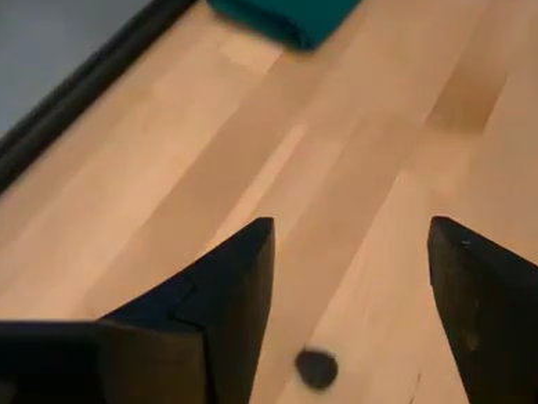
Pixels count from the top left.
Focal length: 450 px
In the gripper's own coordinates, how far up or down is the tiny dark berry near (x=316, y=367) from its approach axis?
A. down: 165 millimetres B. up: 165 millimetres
A.
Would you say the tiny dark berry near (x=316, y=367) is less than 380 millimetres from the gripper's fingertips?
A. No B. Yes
B.
